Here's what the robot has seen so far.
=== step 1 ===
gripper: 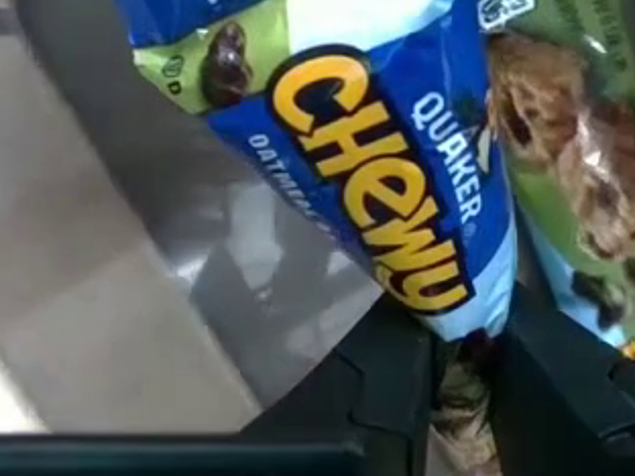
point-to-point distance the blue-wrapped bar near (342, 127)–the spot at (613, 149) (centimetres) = 7.1
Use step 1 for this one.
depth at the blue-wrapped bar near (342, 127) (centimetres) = 6.6
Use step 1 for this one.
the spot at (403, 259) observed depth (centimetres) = 7.5
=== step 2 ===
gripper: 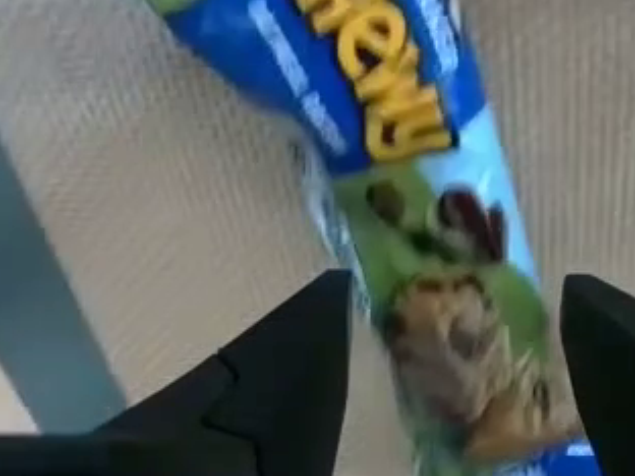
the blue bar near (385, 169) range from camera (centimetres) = 9.0
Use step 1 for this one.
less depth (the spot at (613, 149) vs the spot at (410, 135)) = spot at (410, 135)
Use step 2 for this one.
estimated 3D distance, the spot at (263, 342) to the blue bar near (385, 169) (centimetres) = 2.9
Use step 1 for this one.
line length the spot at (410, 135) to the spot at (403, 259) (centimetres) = 1.6
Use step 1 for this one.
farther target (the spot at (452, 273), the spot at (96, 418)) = spot at (96, 418)
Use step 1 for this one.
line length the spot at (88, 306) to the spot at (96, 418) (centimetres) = 2.8
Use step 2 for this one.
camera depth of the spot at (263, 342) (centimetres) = 7.9
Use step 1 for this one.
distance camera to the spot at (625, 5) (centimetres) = 13.1
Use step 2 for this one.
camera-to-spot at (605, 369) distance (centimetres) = 8.7
